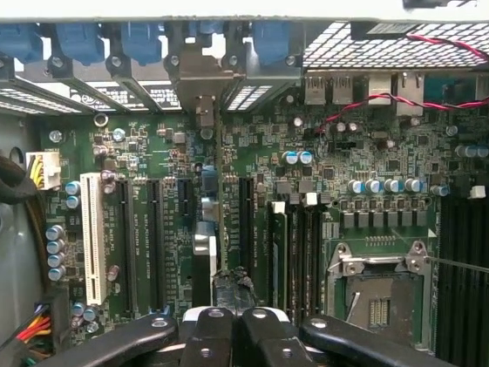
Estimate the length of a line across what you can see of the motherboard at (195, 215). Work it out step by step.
True size ≈ 27.5 cm
Endpoints: (47, 212), (441, 222)
Apparent size = √((441 − 47)² + (222 − 212)²) = 394 px
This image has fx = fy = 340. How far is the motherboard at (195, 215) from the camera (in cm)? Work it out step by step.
Depth = focal length × true size / apparent size = 340 × 27.5 / 394 = 23.7 cm
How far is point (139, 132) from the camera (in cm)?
22.9
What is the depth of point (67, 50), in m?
0.11
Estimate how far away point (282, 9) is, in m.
0.08
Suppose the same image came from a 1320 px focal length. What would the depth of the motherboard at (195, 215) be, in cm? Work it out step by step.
Depth = focal length × true size / apparent size = 1320 × 27.5 / 394 = 92.1 cm
